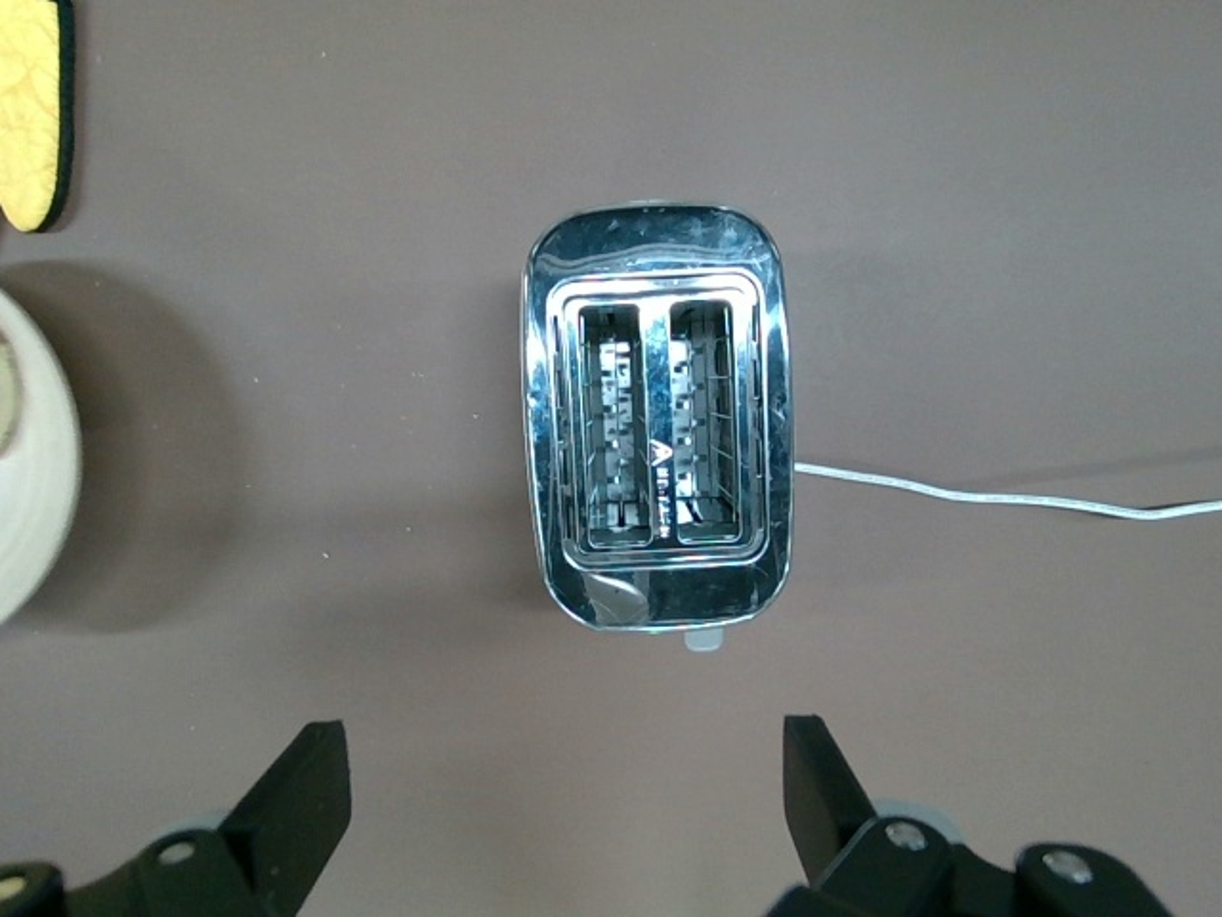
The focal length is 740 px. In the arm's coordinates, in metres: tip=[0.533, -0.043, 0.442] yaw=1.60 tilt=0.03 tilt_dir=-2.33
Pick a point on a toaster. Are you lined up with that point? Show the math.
Toaster: at (655, 411)
Spot straight below the gripper: (605, 517)
Error right in the image ≈ 0.031 m
Error up in the image ≈ 0.064 m
Image right, in the arm's axes = (cos(yaw), sin(yaw)) = (cos(1.60), sin(1.60)) = (-0.029, 1.000)
Image up, in the arm's axes = (-sin(yaw), cos(yaw)) = (-1.000, -0.029)
Move = error right · image right + error up · image up = 0.031 · (-0.029, 1.000) + 0.064 · (-1.000, -0.029) = (-0.065, 0.029) m
Target = tip + move = (0.533, -0.043) + (-0.065, 0.029) = (0.468, -0.014) m
Distance to move = √((-0.065)² + 0.029²) = 0.071 m
Lined up (within 0.02 m)? 0.071 ≥ 0.02, so no
